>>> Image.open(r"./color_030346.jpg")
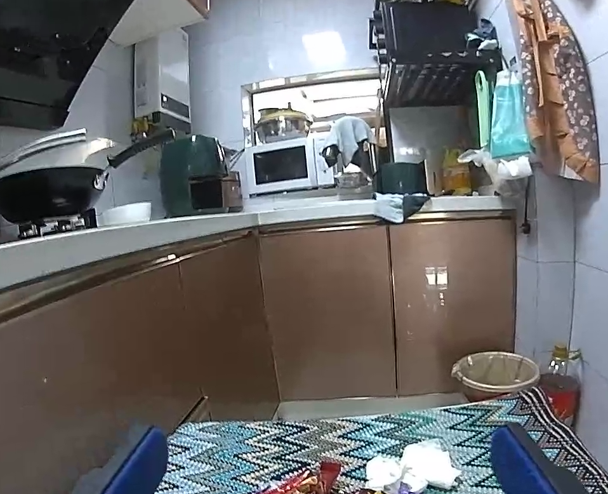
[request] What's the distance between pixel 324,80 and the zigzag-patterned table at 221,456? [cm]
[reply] roughly 184.1 centimeters
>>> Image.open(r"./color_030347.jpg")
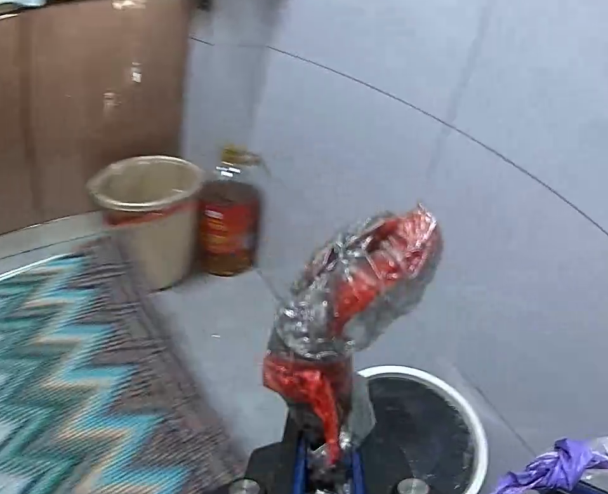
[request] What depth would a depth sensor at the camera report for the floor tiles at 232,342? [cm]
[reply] roughly 88.9 centimeters
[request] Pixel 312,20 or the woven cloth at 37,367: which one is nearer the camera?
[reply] the woven cloth at 37,367
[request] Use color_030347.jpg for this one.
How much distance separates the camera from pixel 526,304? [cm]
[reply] roughly 42.4 centimeters
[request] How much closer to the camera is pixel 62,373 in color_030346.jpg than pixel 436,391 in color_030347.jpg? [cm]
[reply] 14.2 centimeters
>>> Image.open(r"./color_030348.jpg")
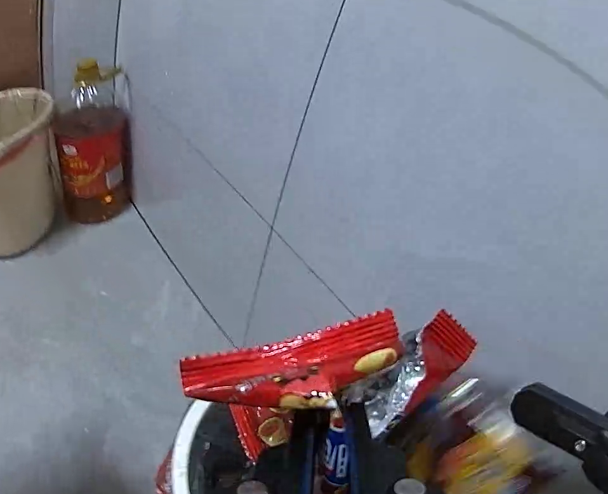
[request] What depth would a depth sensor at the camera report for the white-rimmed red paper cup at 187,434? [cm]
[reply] roughly 29.7 centimeters
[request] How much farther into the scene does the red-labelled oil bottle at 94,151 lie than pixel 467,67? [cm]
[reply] roughly 45.3 centimeters
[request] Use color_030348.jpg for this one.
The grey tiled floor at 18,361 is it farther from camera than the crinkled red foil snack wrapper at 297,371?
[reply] yep
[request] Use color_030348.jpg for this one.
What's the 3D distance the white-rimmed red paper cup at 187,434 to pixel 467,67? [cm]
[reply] roughly 35.6 centimeters
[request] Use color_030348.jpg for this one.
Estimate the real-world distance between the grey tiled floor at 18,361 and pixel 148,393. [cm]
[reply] roughly 26.0 centimeters
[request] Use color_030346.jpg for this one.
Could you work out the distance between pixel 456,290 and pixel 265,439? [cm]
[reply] roughly 96.5 centimeters
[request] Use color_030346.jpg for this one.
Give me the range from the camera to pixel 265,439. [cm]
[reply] roughly 51.6 centimeters
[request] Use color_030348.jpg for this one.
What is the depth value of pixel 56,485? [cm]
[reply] roughly 41.0 centimeters
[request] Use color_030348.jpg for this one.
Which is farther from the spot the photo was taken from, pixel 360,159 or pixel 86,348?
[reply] pixel 86,348
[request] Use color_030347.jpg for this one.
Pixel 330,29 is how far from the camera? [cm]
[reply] roughly 66.7 centimeters
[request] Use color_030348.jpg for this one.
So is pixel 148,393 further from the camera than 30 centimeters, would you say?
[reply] yep
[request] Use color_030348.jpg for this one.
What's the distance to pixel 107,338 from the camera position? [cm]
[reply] roughly 61.2 centimeters
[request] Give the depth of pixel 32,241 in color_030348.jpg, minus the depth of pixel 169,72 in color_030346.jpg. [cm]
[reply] -89.9 centimeters
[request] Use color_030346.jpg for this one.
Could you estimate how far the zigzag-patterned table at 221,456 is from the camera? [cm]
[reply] roughly 47.5 centimeters
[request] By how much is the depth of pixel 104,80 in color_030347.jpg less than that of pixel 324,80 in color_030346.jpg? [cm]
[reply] 102.0 centimeters
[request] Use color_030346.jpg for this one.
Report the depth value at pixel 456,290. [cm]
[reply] roughly 126.9 centimeters
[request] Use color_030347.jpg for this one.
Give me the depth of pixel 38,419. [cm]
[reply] roughly 20.5 centimeters
